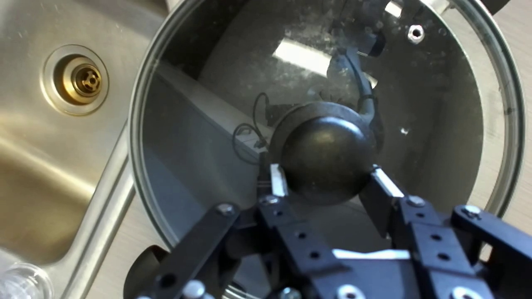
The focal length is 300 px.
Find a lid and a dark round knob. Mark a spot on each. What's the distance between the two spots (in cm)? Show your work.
Lid: pixel (405, 59), depth ≈ 19.5 cm
Dark round knob: pixel (327, 153), depth ≈ 15.3 cm
Offset in the image plane ≈ 8.3 cm
Depth offset = 19.5 - 15.3 = 4.2 cm
Straight-line distance = √(offset in the image plane² + depth offset²) = √(8.3² + 4.2²) = 9.3 cm
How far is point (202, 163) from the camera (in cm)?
21.6
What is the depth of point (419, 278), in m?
0.09
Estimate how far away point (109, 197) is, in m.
0.34
